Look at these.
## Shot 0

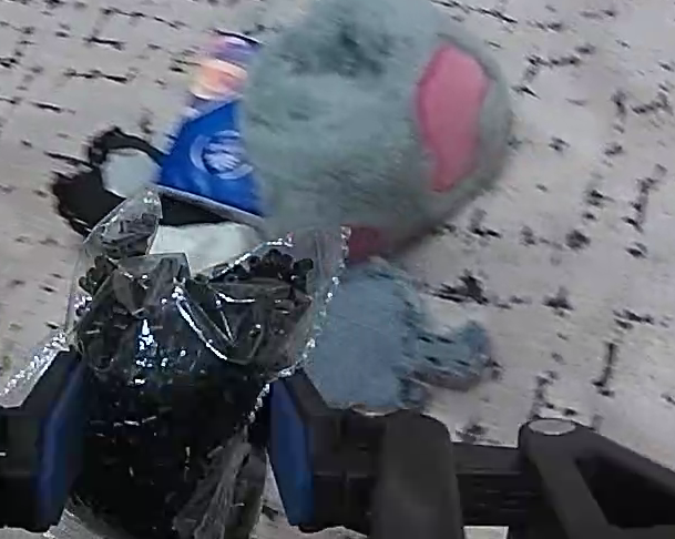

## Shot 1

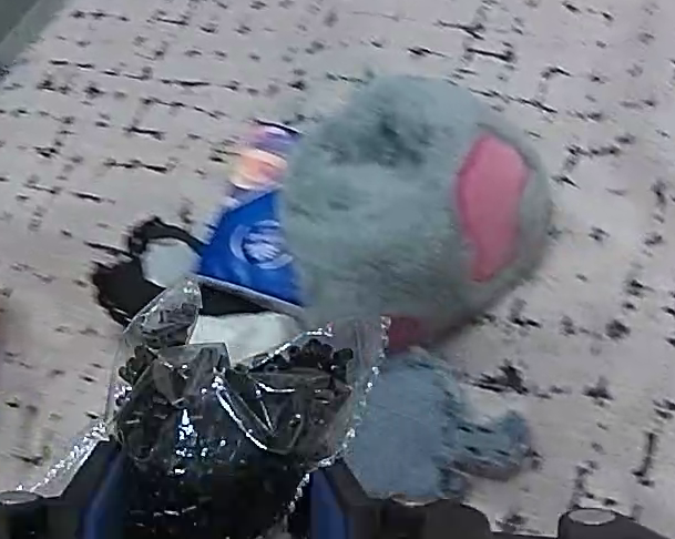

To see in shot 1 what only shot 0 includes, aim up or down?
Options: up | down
down

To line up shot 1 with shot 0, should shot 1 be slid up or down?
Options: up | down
up

